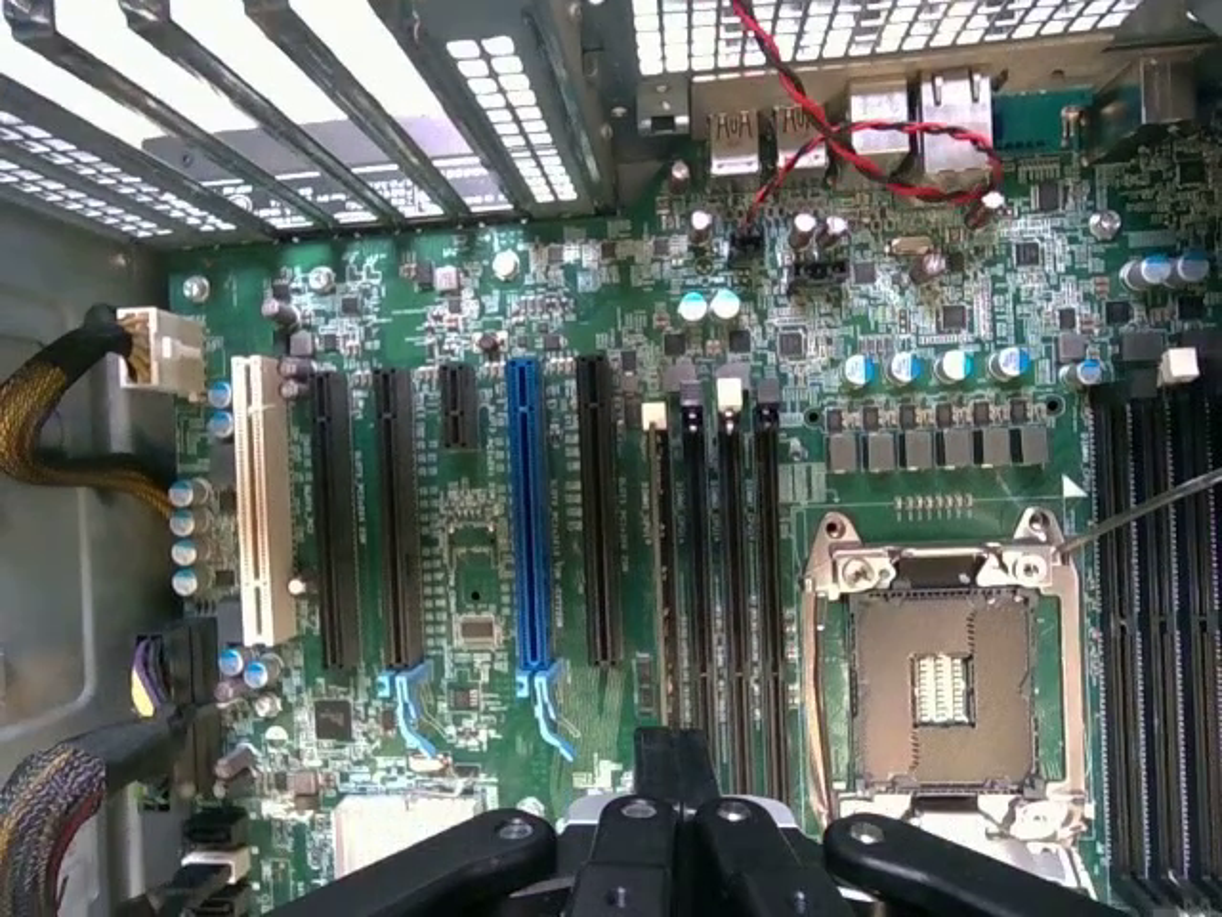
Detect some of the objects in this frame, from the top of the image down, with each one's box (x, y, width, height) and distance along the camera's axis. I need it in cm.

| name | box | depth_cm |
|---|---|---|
| cylindrical capacitor | [964, 191, 42, 40] | 20.1 |
| cylindrical capacitor | [789, 212, 30, 38] | 20.7 |
| cylindrical capacitor | [815, 216, 35, 32] | 20.5 |
| cylindrical capacitor | [909, 252, 38, 33] | 20.3 |
| cylindrical capacitor | [1119, 256, 53, 36] | 20.2 |
| cylindrical capacitor | [710, 288, 31, 33] | 21.3 |
| cylindrical capacitor | [678, 290, 30, 33] | 21.4 |
| cylindrical capacitor | [987, 346, 44, 36] | 20.5 |
| cylindrical capacitor | [934, 350, 40, 36] | 20.6 |
| cylindrical capacitor | [886, 352, 38, 36] | 20.8 |
| cylindrical capacitor | [840, 353, 36, 37] | 20.9 |
| black RAM slot | [577, 355, 45, 312] | 21.8 |
| white PCI slot | [231, 355, 67, 291] | 22.1 |
| blue PCIe slot | [504, 357, 69, 403] | 21.6 |
| cylindrical capacitor | [1058, 359, 46, 31] | 20.2 |
| black RAM slot | [374, 369, 50, 298] | 22.0 |
| black PCIe slot | [311, 373, 50, 296] | 22.6 |
| black PCIe slot | [754, 405, 35, 397] | 21.1 |
| black PCIe slot | [718, 411, 38, 382] | 21.5 |
| cylindrical capacitor | [168, 478, 44, 30] | 22.9 |

